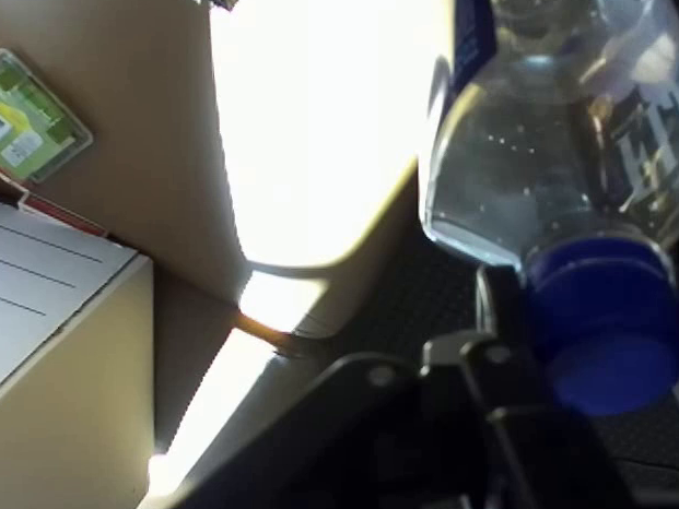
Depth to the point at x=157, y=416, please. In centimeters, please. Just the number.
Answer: 104.4
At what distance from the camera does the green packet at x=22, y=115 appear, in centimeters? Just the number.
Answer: 72.0
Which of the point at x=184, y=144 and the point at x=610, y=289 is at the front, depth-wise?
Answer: point at x=610, y=289
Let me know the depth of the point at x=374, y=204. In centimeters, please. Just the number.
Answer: 71.1
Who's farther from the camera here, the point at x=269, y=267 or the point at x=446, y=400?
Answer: point at x=269, y=267
